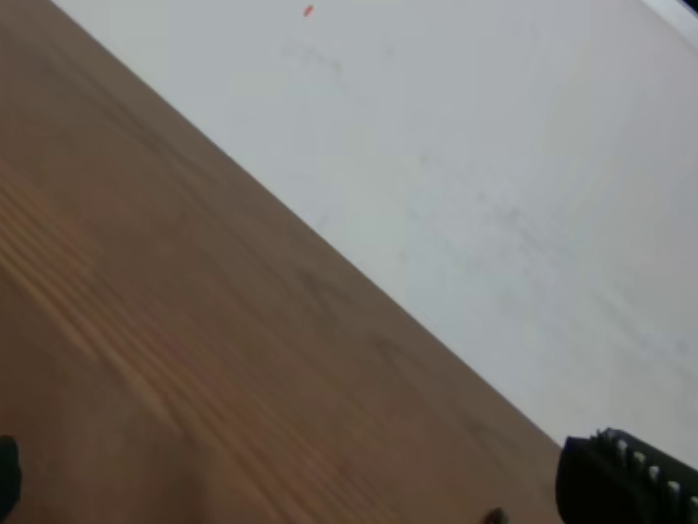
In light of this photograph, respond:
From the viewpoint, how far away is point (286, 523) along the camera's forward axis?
325 millimetres

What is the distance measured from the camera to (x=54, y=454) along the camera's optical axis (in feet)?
0.850

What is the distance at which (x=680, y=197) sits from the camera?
56.1 cm

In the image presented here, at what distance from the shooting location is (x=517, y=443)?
0.591m

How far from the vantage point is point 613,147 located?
55.6 cm

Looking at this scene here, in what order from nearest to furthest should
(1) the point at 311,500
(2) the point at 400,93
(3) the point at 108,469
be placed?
(3) the point at 108,469
(1) the point at 311,500
(2) the point at 400,93

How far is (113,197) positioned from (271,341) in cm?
15.8

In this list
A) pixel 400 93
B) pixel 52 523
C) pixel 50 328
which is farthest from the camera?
pixel 400 93

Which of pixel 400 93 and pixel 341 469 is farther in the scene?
pixel 400 93

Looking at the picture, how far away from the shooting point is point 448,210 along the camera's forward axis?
59.8 centimetres

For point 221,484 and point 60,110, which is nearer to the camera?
point 221,484

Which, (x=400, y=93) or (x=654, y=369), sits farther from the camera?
(x=654, y=369)

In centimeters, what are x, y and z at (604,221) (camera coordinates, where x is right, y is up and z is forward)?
(23.4, 3.8, 57.8)

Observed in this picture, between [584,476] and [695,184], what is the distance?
0.546 meters

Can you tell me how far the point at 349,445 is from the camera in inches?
16.25

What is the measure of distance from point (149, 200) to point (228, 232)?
0.250ft

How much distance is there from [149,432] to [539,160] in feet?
1.394

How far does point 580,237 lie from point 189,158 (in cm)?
37.6

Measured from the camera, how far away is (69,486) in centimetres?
25.4

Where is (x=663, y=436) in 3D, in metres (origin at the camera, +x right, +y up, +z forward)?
(0.312, -0.174, 0.633)

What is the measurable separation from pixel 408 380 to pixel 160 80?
391 millimetres

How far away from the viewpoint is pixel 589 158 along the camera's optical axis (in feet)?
1.845

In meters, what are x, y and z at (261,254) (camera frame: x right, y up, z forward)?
(-0.077, 0.007, 0.523)
